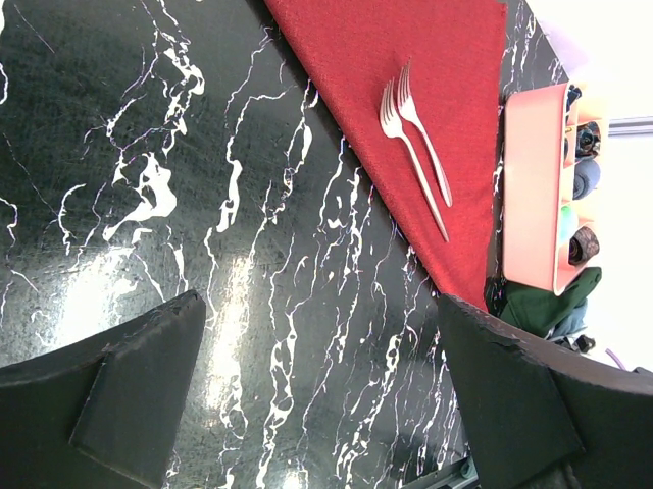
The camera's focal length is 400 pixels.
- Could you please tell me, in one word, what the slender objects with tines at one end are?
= Forks
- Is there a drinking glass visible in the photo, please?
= No, there isn't.
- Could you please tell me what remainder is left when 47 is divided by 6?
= The remainder is 5.
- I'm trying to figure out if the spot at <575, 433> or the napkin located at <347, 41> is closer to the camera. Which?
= spot at <575, 433>
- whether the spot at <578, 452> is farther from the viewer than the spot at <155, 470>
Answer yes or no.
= no
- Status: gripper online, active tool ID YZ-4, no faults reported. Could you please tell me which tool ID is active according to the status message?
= The active tool ID is YZ-4.
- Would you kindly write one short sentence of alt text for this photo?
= Two forks rest on a red cloth on a black marbled surface, with a peach-coloured bin of rolled items to the right.
